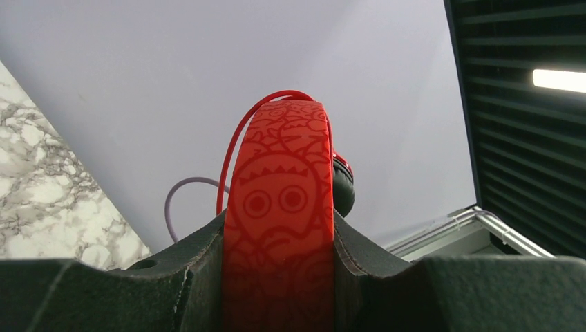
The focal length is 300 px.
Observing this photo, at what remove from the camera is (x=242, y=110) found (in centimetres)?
74.3

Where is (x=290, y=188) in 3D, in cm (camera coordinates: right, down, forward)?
(-0.2, 0.6, 10.1)

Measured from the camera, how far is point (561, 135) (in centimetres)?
184.0

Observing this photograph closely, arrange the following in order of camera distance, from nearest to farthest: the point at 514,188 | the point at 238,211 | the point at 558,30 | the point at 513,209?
the point at 238,211, the point at 558,30, the point at 514,188, the point at 513,209

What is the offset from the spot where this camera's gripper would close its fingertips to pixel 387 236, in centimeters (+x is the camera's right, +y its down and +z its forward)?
(29.8, 19.3, 80.0)

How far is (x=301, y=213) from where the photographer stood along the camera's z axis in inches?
3.86

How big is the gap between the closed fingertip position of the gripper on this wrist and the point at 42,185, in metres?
0.624

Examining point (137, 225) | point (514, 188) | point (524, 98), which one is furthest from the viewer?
point (514, 188)

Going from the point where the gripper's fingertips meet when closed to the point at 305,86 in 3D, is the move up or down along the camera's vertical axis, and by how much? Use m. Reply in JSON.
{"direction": "up", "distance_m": 0.224}

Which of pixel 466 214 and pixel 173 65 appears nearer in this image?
pixel 173 65

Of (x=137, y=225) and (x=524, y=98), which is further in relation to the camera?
(x=524, y=98)

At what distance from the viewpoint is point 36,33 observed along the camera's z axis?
2.034 ft

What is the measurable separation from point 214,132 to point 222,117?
0.045m

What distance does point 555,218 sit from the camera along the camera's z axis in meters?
2.239

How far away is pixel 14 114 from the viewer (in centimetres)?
57.0

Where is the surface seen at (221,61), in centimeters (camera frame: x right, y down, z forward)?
(-17.4, -25.2, 69.6)

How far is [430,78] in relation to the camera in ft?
2.498

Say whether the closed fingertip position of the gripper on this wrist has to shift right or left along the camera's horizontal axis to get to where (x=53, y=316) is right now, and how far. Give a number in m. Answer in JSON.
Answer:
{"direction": "left", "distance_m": 0.020}

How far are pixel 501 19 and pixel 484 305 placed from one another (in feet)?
8.002

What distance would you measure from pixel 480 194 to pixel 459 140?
2498 millimetres

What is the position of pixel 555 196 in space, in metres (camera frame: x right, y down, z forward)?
(1.889, 0.199, 2.148)

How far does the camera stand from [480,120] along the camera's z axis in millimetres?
2463

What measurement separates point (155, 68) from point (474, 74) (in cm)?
240.3

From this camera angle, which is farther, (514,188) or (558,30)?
(514,188)

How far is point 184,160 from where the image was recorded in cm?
76.9

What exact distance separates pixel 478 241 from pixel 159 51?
3406 millimetres

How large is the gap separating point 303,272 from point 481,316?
67 mm
